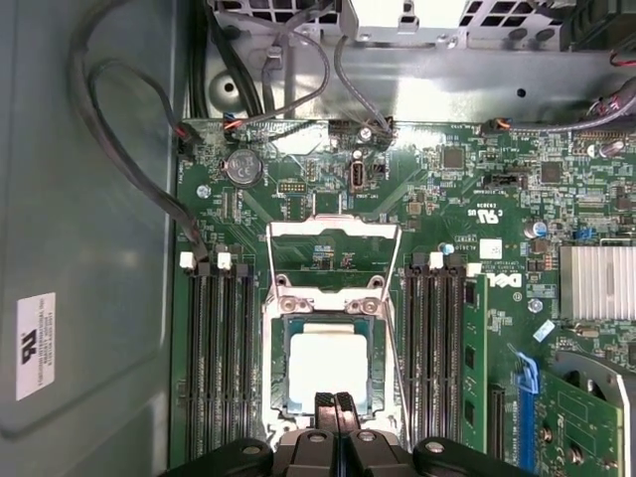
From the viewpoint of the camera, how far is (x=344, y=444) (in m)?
0.11

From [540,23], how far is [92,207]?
10.43 inches

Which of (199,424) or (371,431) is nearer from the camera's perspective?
(371,431)

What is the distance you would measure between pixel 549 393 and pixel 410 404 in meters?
0.07

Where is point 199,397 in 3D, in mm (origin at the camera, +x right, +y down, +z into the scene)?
(-68, 88, 224)

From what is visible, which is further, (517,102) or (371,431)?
(517,102)

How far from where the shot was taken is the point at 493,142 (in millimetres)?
231

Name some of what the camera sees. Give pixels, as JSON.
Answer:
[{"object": "cpu cover", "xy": [334, 223]}]

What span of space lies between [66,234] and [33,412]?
0.188 ft

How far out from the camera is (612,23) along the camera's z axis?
0.17 metres

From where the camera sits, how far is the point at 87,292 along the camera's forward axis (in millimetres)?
148

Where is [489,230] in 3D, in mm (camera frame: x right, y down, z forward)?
(100, -8, 229)

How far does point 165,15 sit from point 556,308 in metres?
0.28

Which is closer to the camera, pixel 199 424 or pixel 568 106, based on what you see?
pixel 199 424

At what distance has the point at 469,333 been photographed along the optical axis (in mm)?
214

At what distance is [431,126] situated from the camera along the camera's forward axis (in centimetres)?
23.2

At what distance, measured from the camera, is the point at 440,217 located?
0.23 meters

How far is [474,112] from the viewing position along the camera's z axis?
246 millimetres
